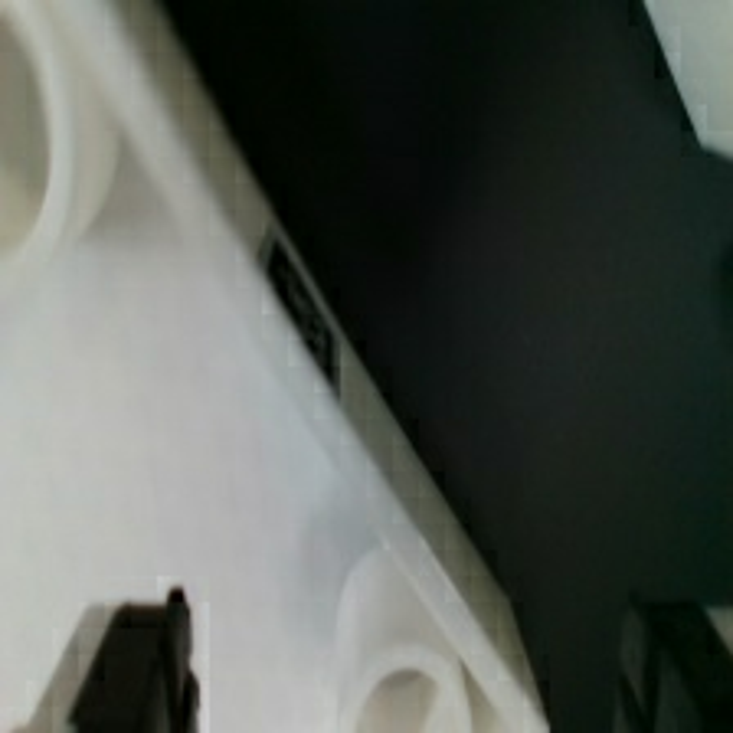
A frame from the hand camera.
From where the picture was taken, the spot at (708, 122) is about 12.7 centimeters away.
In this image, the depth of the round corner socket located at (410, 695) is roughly 14.1 centimeters.
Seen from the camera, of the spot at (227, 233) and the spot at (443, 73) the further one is the spot at (443, 73).
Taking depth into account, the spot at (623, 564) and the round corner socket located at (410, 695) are 6.9 centimeters apart.
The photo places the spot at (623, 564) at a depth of 15.6 centimeters.
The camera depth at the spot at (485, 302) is 13.6 centimeters.
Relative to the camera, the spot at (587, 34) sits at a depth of 12.5 centimeters.
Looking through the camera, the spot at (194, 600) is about 14.4 centimeters away.
